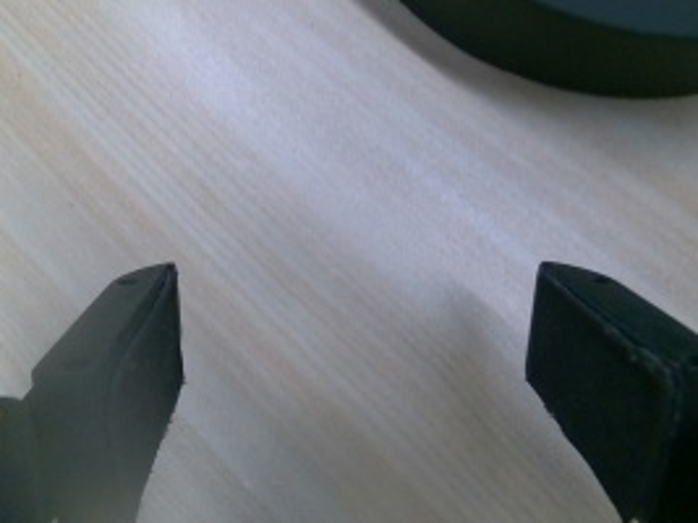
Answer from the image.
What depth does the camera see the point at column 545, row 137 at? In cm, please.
13.7 cm
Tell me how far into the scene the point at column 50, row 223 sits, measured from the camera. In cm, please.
13.8 cm
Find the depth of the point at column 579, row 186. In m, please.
0.136 m
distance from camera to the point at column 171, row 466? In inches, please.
5.2 in
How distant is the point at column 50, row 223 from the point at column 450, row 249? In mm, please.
99 mm
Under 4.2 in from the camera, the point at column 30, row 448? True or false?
true
